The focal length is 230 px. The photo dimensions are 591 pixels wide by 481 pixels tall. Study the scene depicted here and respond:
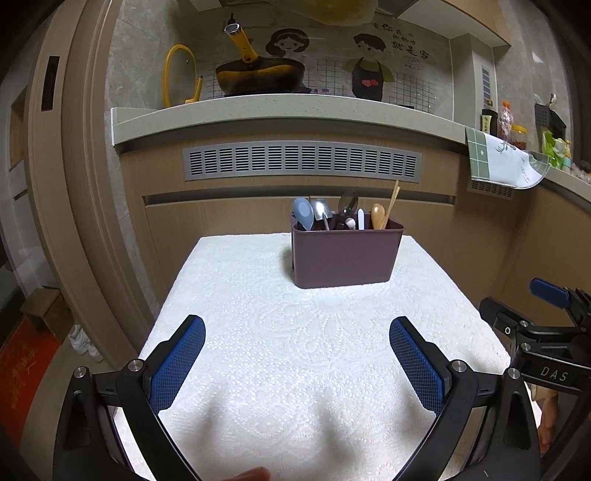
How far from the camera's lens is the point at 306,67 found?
792 mm

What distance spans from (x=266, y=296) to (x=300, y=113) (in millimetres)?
367

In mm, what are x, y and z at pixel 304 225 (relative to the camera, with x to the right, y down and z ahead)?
(13, -41, 380)

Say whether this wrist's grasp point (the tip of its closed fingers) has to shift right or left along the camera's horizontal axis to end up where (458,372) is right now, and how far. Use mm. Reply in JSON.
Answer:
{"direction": "right", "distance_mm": 59}

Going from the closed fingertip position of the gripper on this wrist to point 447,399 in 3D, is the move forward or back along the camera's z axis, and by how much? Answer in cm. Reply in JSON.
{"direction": "back", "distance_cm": 8.1}

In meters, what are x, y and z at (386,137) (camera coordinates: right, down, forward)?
(0.216, -0.268, 0.463)

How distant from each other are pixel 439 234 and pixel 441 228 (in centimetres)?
2.1

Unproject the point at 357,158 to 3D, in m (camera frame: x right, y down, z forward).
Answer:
(0.142, -0.211, 0.488)

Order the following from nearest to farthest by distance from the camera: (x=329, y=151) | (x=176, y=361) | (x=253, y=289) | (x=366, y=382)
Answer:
(x=176, y=361), (x=366, y=382), (x=253, y=289), (x=329, y=151)

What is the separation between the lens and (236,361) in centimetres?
24.7

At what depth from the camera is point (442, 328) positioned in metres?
0.280

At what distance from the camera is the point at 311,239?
0.332m

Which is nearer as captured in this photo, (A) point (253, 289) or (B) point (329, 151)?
(A) point (253, 289)

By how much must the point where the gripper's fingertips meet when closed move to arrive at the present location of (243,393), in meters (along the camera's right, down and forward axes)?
(-0.057, 0.123, 0.078)

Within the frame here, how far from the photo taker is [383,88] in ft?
2.752

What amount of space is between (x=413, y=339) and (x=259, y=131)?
1.612 ft

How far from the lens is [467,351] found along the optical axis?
0.235 metres

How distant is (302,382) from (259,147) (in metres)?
0.456

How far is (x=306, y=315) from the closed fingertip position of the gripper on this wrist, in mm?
202

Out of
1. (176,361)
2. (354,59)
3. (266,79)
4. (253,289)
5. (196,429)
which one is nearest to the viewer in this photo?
(176,361)

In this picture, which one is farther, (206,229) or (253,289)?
(206,229)

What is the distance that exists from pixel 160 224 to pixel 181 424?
0.513m

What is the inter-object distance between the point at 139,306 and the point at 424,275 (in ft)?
2.436

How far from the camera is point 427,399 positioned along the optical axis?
62mm

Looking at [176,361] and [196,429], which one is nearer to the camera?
[176,361]

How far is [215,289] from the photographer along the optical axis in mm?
367

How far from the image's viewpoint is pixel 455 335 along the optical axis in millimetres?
265
